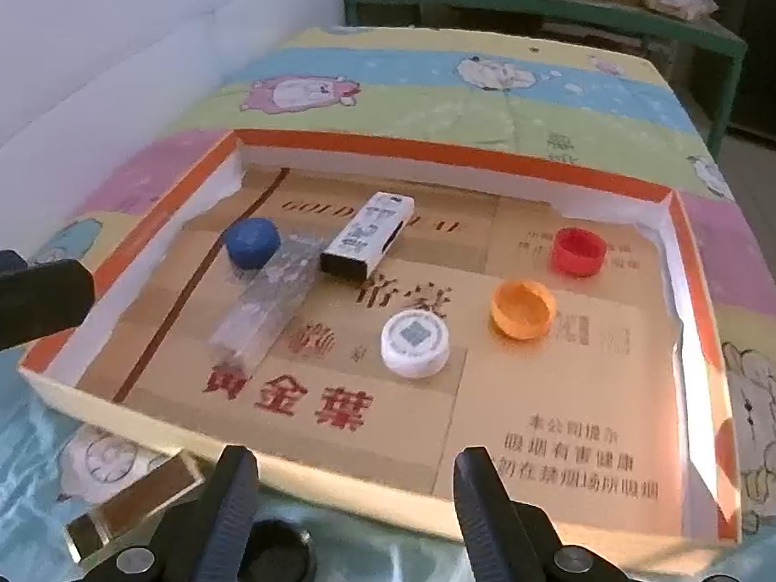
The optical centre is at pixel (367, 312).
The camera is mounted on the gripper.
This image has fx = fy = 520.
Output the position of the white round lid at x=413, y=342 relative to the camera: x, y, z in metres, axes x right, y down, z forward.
(0.023, 0.008, 0.220)
